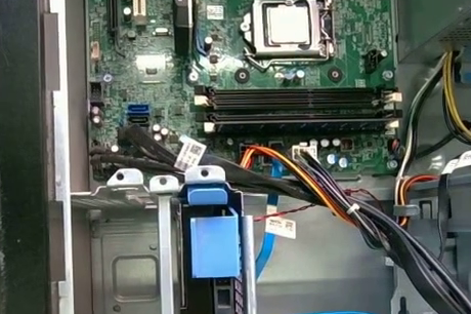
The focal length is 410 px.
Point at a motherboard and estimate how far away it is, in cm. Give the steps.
Position in the image: (229, 57)
Edge pixels: (88, 71), (394, 71)
Size in the image = 394 − 88 = 306 px
True size ≈ 24.2 cm
Distance = focal length × true size / size in the image = 410 × 24.2 / 306 = 32.4 cm
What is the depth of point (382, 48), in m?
0.325
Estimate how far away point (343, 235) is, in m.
0.338
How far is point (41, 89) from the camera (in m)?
0.156
